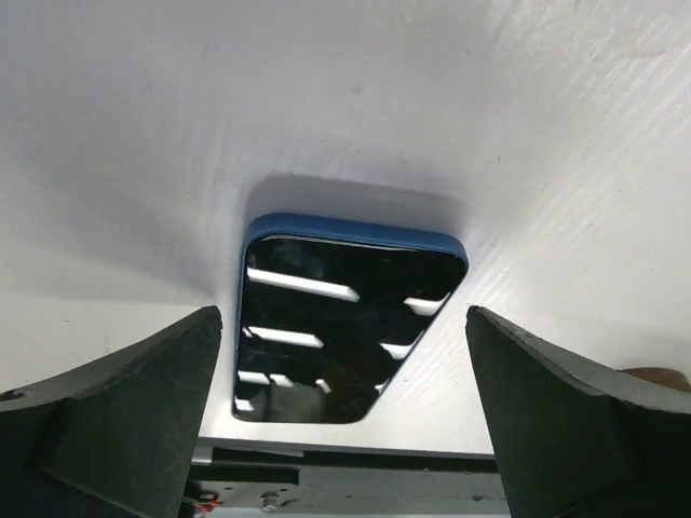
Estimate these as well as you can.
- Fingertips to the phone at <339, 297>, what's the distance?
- 9mm
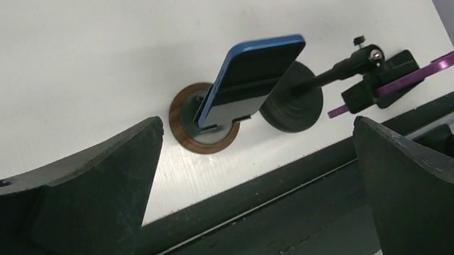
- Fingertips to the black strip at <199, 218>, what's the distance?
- 273mm
